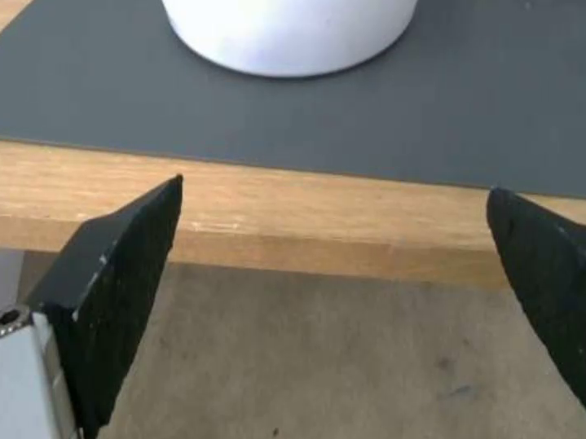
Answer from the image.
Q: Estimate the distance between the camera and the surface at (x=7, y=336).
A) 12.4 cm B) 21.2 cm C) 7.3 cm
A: C
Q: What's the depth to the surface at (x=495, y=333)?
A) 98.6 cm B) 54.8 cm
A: A
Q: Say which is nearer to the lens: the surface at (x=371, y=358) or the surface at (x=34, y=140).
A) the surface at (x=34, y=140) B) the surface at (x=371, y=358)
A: A
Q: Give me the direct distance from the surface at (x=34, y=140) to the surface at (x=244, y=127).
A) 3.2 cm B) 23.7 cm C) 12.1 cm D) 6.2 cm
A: C
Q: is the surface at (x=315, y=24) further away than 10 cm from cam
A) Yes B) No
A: A
